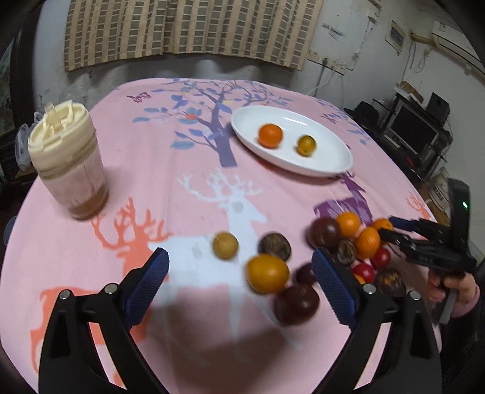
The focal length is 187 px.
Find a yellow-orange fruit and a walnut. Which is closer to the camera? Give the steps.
Yellow-orange fruit: pixel (266, 272), depth ≈ 14.5 cm
Walnut: pixel (274, 246), depth ≈ 18.0 cm
Comparison: 14.5 < 18.0
Closer: yellow-orange fruit
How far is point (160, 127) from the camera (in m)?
0.313
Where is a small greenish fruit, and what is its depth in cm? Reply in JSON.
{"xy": [225, 244], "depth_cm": 16.9}
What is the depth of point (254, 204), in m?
0.233
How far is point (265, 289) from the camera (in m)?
0.145
